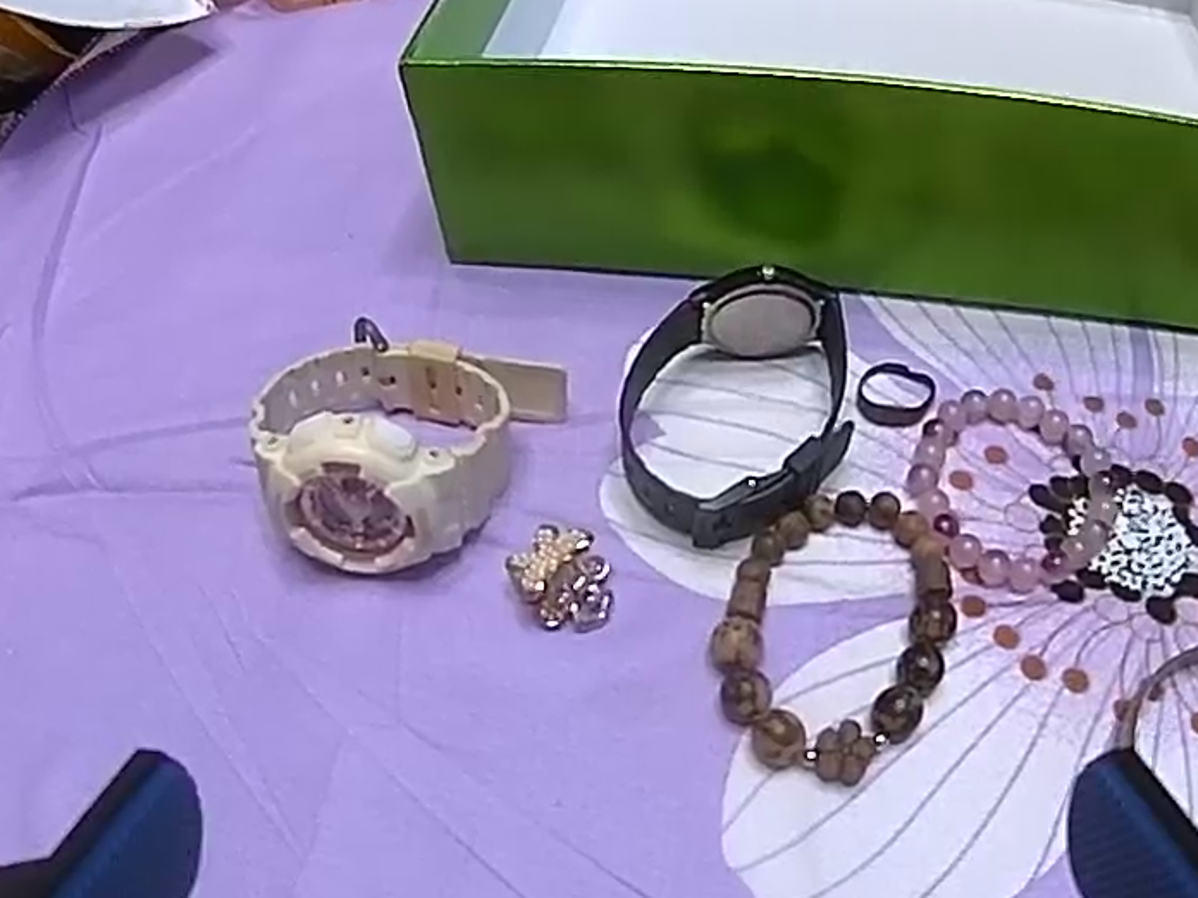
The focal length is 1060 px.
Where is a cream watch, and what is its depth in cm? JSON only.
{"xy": [355, 492], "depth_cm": 23.4}
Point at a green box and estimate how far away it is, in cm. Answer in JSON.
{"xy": [968, 105], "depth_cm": 23.9}
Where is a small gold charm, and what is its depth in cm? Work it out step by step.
Location: (556, 570)
Edges: (535, 532), (591, 629)
Size in the image = √((591 − 535)² + (629 − 532)²) = 112 px
Actual size ≈ 2.6 cm
Distance = focal length × actual size / size in the image = 1060 × 2.6 / 112 = 24.6 cm
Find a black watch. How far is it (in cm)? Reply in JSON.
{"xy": [747, 313], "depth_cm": 27.2}
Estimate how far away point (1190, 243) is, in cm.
25.7
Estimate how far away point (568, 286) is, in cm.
30.8
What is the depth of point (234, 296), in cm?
31.5
